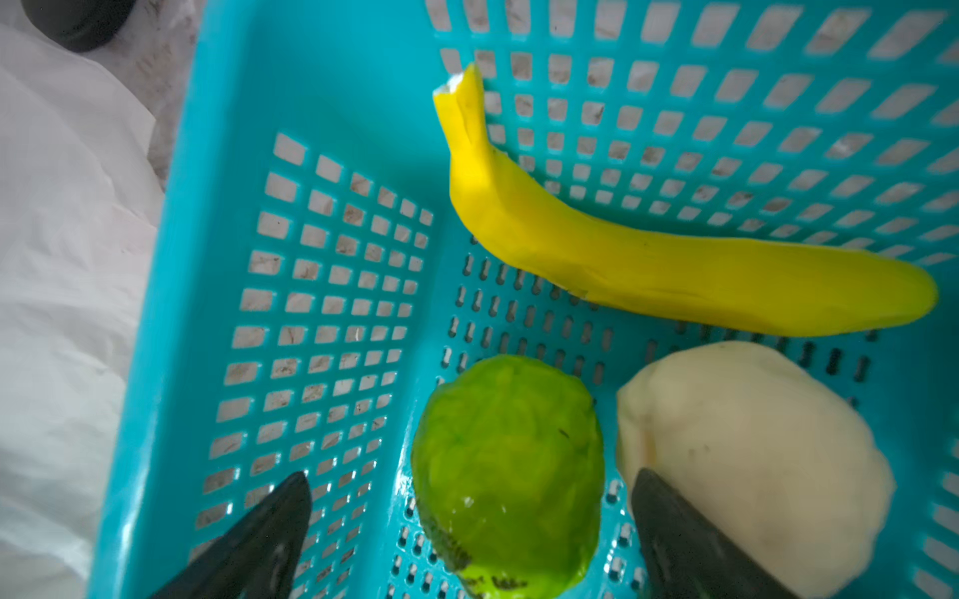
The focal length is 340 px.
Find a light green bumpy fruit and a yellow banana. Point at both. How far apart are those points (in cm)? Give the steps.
Light green bumpy fruit: pixel (507, 444), depth ≈ 9.7 cm
Yellow banana: pixel (770, 288), depth ≈ 11.0 cm
Gap in the image plane ≈ 9.8 cm
Depth gap = 11.0 - 9.7 = 1.3 cm
Total distance = √(gap in the image plane² + depth gap²) = √(9.8² + 1.3²) = 9.9 cm
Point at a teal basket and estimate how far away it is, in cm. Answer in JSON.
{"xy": [747, 119], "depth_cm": 8.7}
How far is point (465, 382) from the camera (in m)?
0.115
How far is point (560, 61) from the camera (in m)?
0.088
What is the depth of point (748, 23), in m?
0.068
